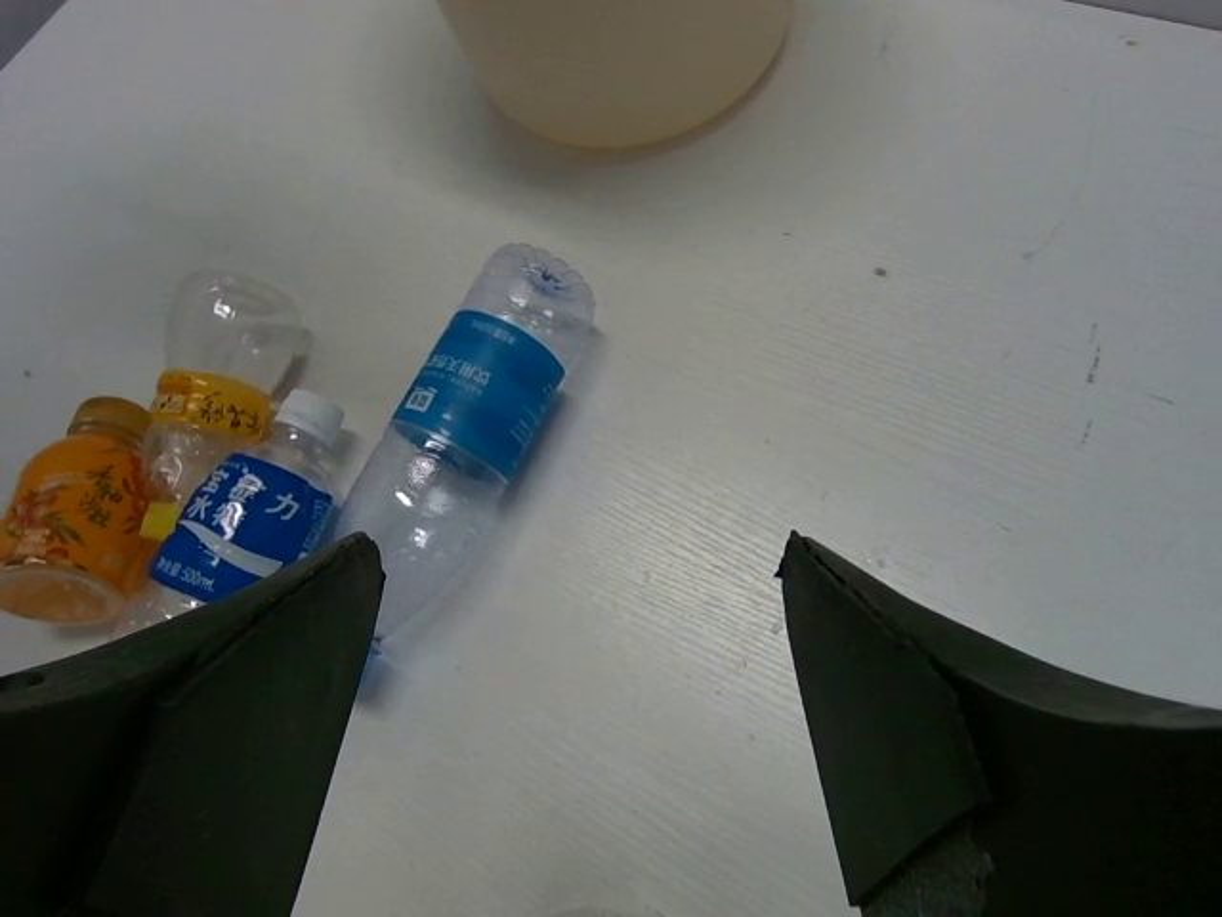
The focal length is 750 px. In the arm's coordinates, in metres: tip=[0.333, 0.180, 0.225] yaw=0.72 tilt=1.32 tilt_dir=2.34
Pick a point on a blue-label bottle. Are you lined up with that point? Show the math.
Blue-label bottle: pixel (470, 411)
Spot straight below the gripper: (680, 695)
Error right in the image ≈ -0.087 m
Error up in the image ≈ 0.119 m
Image right, in the arm's axes = (cos(yaw), sin(yaw)) = (cos(0.72), sin(0.72)) = (0.752, 0.659)
Image up, in the arm's axes = (-sin(yaw), cos(yaw)) = (-0.659, 0.752)
Move = error right × image right + error up × image up = -0.087 × (0.752, 0.659) + 0.119 × (-0.659, 0.752) = (-0.144, 0.032) m
New position = tip + move = (0.333, 0.180) + (-0.144, 0.032) = (0.189, 0.212) m
Length of the move = √((-0.144)² + 0.032²) = 0.148 m
Lined up (within 0.02 m)? 0.148 ≥ 0.02, so no
